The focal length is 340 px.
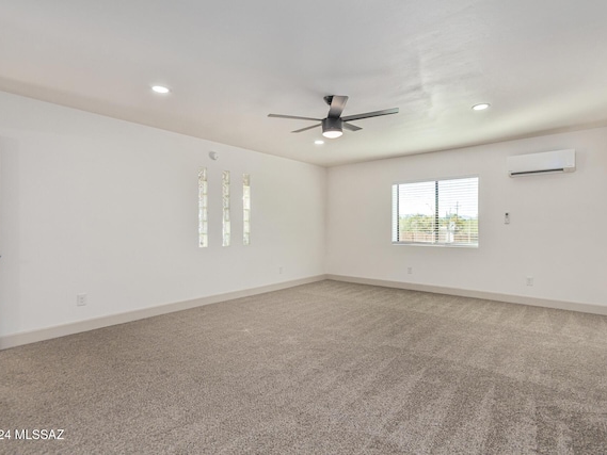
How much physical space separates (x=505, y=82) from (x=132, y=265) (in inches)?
194

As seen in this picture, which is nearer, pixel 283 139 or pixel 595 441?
pixel 595 441

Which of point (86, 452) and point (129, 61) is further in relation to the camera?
point (129, 61)

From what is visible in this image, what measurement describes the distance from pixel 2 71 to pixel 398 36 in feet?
11.4

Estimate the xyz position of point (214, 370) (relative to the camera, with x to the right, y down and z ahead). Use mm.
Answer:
(-776, 1259, 3029)

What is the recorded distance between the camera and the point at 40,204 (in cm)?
394

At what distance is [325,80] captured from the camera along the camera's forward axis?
3220mm

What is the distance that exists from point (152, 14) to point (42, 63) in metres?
1.44

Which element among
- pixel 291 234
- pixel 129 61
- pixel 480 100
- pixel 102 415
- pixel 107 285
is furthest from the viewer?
pixel 291 234

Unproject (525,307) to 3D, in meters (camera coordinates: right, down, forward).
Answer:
(3.43, 1.24, 5.17)

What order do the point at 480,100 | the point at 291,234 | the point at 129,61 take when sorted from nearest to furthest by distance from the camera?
1. the point at 129,61
2. the point at 480,100
3. the point at 291,234

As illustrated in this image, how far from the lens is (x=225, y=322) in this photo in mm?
4557

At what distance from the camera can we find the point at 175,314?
16.3ft

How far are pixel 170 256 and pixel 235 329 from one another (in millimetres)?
1718

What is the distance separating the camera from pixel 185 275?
211 inches

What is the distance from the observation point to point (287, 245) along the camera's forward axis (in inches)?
280

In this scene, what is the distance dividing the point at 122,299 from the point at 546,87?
5.56 m

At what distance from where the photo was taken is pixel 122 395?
8.48 feet

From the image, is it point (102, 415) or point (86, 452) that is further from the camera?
point (102, 415)

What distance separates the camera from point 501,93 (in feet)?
11.5

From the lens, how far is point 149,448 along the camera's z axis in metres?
1.97

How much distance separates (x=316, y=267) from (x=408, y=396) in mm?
5355

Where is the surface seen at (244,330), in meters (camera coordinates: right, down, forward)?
(-0.71, 1.26, 4.17)
